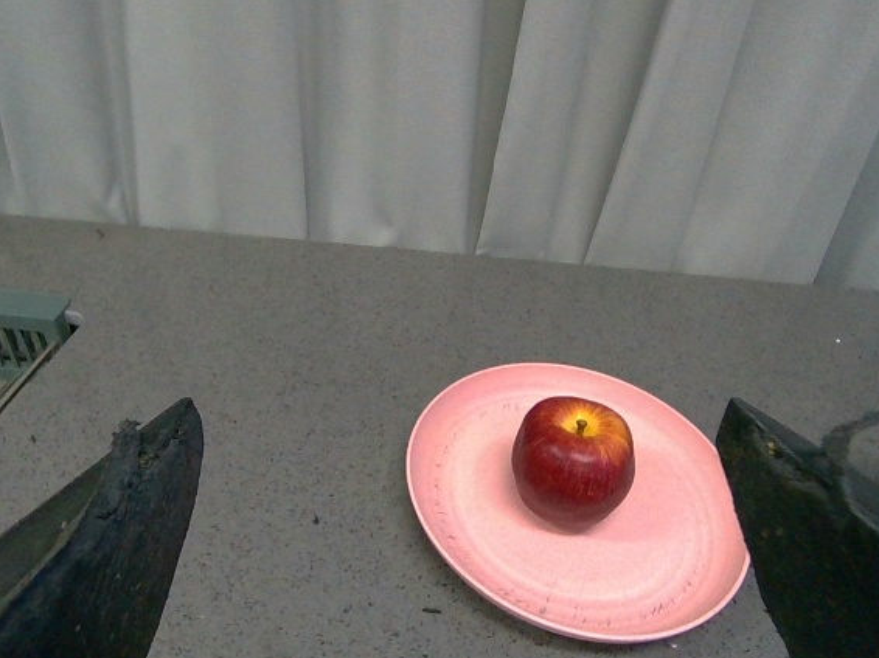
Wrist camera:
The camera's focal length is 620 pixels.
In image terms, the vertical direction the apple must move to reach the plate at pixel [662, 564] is down.
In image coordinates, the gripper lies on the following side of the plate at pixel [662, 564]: left.
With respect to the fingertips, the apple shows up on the right side of the frame.
